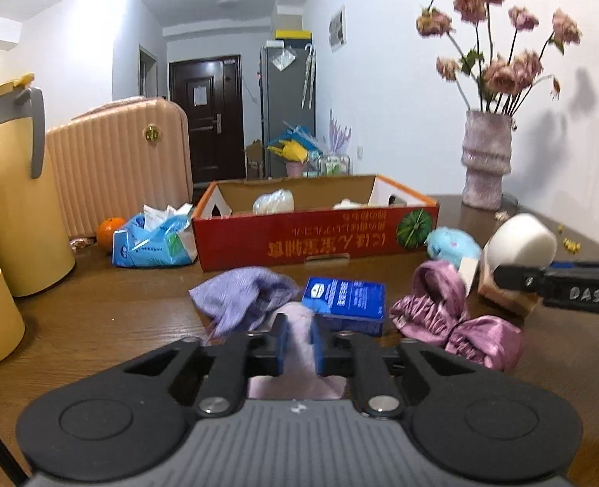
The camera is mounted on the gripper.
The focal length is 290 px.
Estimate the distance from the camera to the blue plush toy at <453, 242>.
It's about 34 cm away.

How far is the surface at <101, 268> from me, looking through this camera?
Around 36 cm.

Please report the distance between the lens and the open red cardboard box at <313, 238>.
Roughly 36 cm.

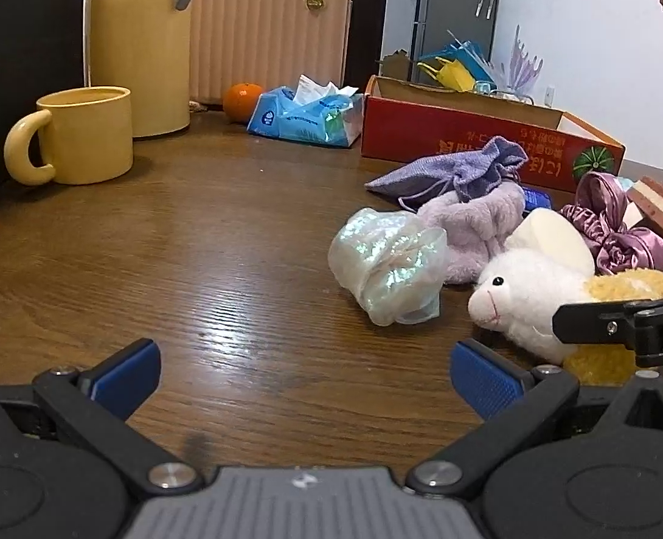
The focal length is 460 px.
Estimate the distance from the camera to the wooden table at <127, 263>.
It's about 27 cm away.

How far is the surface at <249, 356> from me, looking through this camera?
Around 21 cm.

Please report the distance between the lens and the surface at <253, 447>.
Roughly 17 cm.

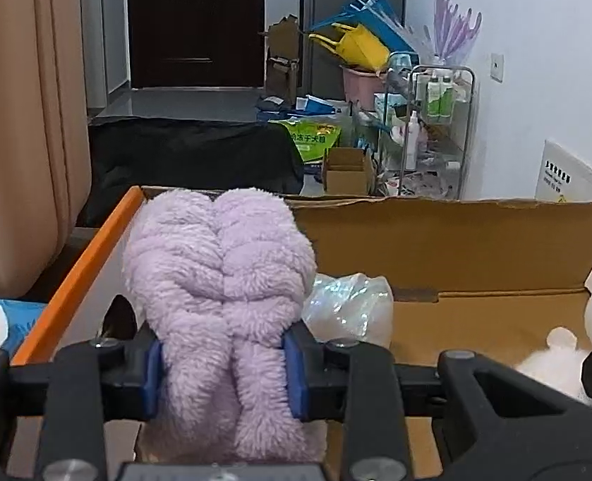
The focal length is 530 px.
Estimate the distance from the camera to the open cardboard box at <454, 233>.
It's about 32 cm away.

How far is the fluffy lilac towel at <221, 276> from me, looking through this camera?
Around 14 cm.

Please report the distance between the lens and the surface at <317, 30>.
Roughly 255 cm.

